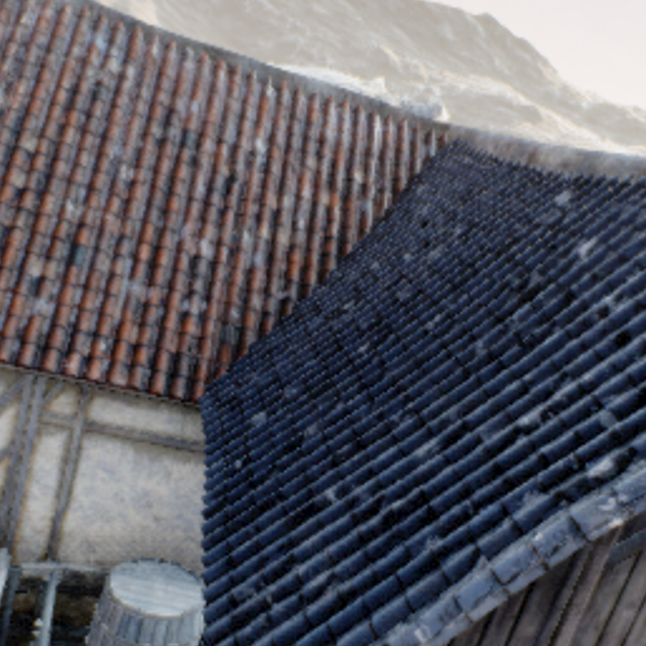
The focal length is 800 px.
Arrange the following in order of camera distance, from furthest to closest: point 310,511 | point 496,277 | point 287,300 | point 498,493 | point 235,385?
point 287,300
point 235,385
point 496,277
point 310,511
point 498,493

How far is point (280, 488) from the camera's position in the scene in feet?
16.7

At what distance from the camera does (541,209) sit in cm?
639

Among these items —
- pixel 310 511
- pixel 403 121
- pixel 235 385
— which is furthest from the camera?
pixel 403 121

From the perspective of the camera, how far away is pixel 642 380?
3919 millimetres

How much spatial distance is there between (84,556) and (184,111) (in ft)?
15.7

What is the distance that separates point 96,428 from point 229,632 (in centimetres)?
379

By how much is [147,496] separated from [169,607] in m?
1.13

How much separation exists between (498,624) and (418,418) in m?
1.38

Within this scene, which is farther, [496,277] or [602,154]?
[602,154]

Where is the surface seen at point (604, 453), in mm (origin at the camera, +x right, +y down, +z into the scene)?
(1310, 612, 3606)

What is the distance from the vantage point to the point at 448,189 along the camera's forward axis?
8497 mm

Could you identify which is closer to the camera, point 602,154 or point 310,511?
point 310,511

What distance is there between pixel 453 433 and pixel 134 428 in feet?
13.2

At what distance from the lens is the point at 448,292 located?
624 centimetres

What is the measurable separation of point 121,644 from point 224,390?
2446 mm

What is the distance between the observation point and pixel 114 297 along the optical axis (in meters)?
7.69

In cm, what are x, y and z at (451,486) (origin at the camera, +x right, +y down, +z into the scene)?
(69, 87, 414)

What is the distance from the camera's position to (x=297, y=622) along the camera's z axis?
3.84 metres

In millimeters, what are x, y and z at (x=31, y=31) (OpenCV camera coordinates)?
(-3000, -2988, 8893)

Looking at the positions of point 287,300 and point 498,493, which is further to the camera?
point 287,300

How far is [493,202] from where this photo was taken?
23.8 feet

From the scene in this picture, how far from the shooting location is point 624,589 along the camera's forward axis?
3.95 metres
